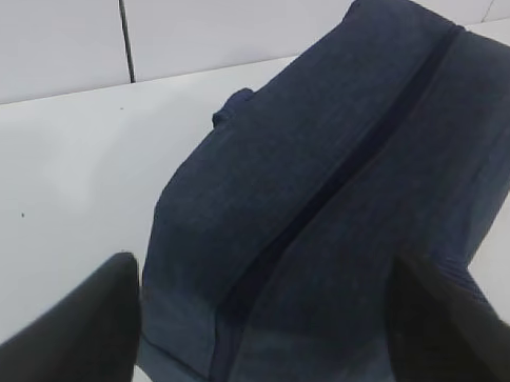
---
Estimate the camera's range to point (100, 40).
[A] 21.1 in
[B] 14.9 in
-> [B] 14.9 in
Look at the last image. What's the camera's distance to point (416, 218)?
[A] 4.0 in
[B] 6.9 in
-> [B] 6.9 in
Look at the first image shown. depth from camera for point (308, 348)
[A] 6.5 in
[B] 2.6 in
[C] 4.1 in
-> [A] 6.5 in
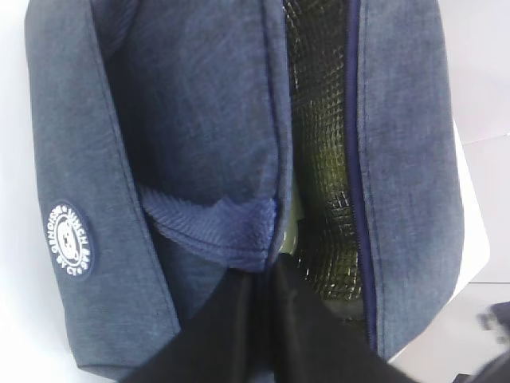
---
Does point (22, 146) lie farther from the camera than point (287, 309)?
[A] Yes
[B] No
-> [A] Yes
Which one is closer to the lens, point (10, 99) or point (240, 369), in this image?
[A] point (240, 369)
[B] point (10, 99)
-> [A] point (240, 369)
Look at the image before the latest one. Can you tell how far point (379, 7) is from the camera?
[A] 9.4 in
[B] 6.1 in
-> [A] 9.4 in
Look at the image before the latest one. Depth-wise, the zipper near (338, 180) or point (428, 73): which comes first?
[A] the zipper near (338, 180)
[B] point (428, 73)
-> [A] the zipper near (338, 180)
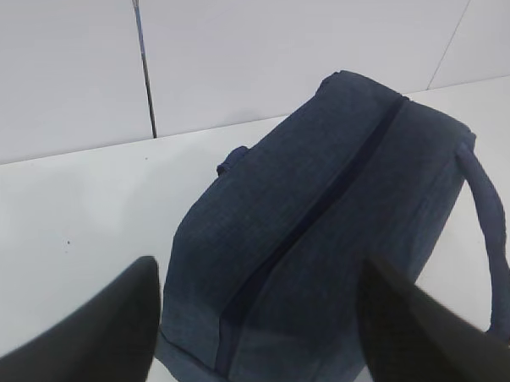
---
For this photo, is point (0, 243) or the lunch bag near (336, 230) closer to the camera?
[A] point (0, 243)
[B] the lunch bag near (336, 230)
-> [B] the lunch bag near (336, 230)
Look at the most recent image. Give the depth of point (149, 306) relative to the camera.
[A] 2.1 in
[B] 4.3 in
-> [B] 4.3 in
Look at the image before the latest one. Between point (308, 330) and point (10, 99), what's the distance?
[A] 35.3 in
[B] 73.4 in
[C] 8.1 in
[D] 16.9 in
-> [C] 8.1 in
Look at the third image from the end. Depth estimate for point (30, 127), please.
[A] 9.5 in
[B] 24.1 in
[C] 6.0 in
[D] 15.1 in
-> [D] 15.1 in
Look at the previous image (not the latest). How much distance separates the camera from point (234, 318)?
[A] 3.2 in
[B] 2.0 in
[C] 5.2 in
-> [A] 3.2 in
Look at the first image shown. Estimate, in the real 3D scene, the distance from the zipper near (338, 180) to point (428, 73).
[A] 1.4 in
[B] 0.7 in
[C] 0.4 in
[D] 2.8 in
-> [D] 2.8 in
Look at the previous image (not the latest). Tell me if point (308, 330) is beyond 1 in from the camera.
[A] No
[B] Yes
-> [B] Yes
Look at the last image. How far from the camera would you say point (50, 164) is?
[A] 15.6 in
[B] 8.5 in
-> [A] 15.6 in
